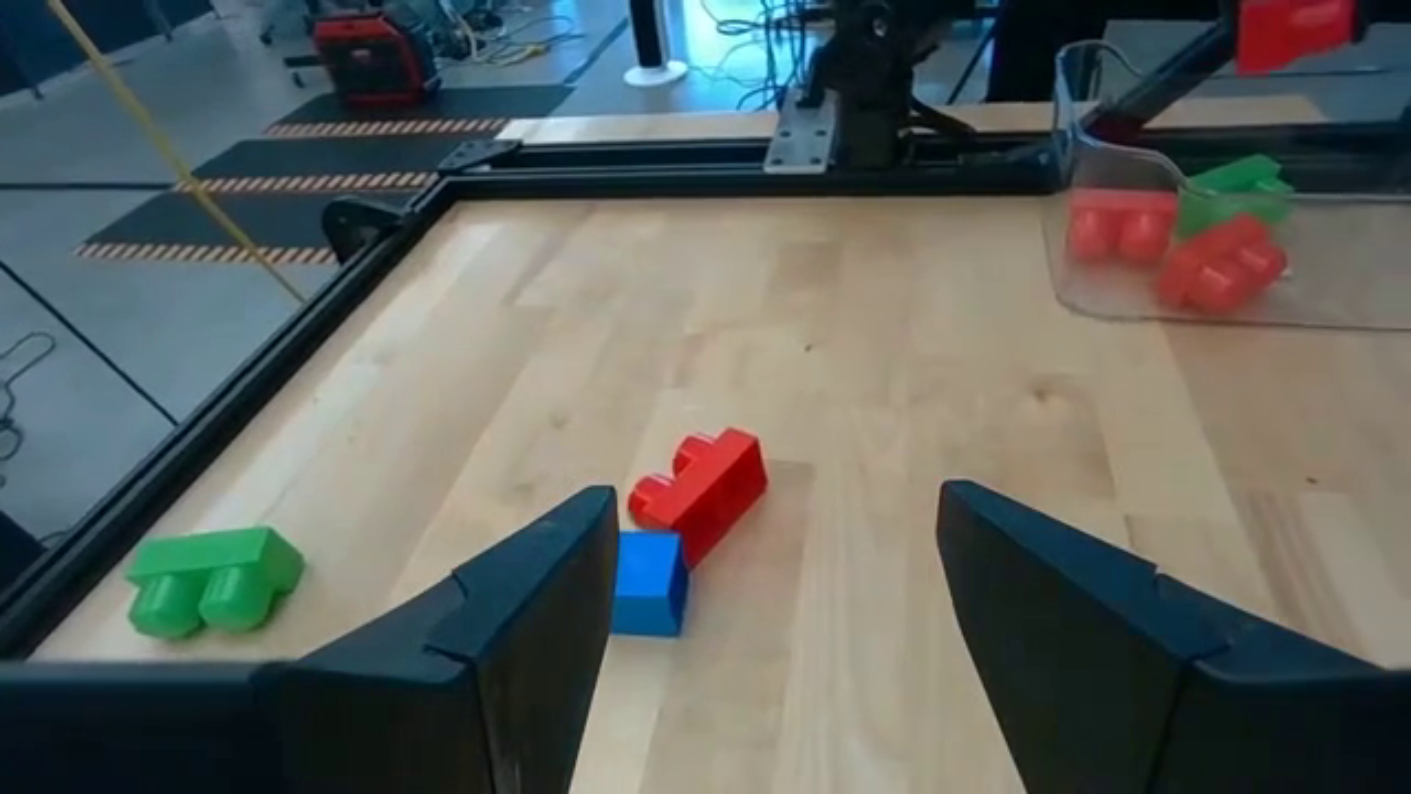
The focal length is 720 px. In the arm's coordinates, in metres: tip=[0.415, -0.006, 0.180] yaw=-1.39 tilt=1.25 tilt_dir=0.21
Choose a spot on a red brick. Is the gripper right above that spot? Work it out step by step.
Red brick: pixel (702, 486)
Spot straight below the gripper: below the picture
Error right in the picture ~ -0.028 m
Error up in the picture ~ 0.154 m
Picture right, in the arm's axes = (cos(yaw), sin(yaw)) = (cos(-1.39), sin(-1.39)) = (0.180, -0.984)
Picture up, in the arm's axes = (-sin(yaw), cos(yaw)) = (0.984, 0.180)
Move = error right * picture right + error up * picture up = -0.028 * (0.180, -0.984) + 0.154 * (0.984, 0.180) = (0.146, 0.055) m
Goal = tip + move = (0.415, -0.006) + (0.146, 0.055) = (0.561, 0.049) m
Length of the move = sqrt(0.146**2 + 0.055**2) = 0.156 m
Lined up (within 0.02 m)? 0.156 >= 0.02, so no
